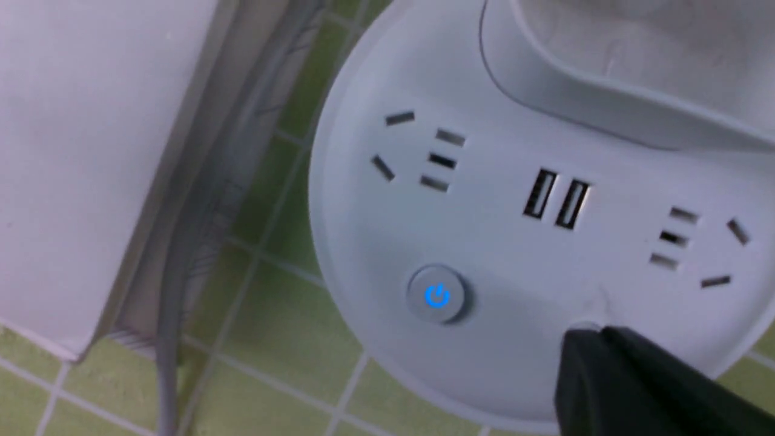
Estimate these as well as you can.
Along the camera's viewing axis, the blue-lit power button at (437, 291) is 0.155m out.
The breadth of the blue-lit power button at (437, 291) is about 0.016m.
